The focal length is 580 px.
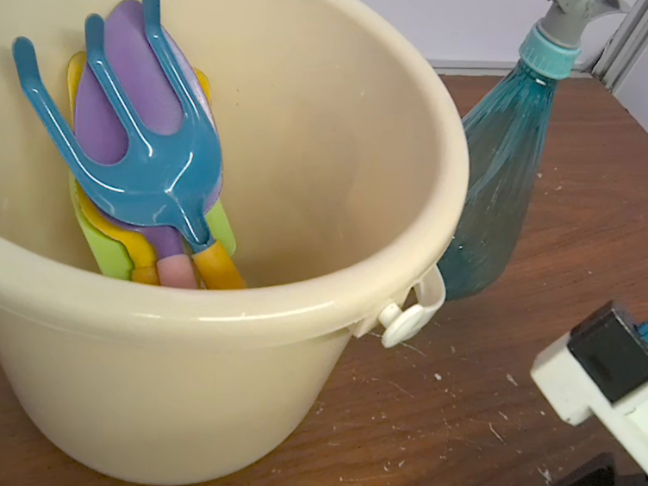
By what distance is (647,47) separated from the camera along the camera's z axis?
75.4cm

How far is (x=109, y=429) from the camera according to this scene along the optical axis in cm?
24.2

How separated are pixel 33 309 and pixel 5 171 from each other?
0.434 feet

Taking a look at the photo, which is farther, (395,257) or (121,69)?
(121,69)

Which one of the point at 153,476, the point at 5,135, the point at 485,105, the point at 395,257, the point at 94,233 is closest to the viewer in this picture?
the point at 395,257

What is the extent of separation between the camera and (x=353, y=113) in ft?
1.020

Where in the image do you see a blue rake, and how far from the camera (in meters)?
(140, 158), 0.286 meters

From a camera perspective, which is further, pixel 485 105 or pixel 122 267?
pixel 485 105

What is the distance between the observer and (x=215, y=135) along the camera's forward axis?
0.983 feet

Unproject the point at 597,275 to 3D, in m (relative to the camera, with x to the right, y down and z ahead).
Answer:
(0.241, 0.029, 0.497)

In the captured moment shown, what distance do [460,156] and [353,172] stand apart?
9.4cm

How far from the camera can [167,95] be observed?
0.291 m

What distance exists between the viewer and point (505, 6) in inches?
26.58

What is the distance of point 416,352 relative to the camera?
39.3 cm

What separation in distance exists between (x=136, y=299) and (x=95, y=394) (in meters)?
0.080

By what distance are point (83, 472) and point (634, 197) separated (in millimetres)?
553

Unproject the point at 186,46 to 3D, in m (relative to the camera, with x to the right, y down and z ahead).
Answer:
(-0.070, -0.093, 0.311)

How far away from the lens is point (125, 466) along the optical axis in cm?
27.4
